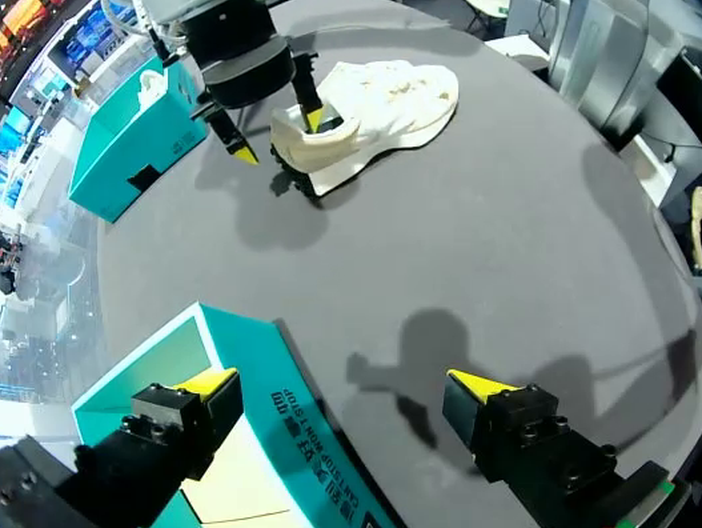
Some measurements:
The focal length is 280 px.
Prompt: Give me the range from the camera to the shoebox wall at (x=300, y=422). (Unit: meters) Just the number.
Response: 0.223

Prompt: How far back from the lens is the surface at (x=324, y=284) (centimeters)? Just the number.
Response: 32.6

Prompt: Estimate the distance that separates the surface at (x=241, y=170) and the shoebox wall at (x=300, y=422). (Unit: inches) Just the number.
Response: 14.5

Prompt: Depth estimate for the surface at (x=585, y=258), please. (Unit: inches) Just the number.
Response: 10.6

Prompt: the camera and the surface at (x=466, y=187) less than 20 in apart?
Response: Yes

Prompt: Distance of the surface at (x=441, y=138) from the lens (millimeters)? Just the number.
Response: 359

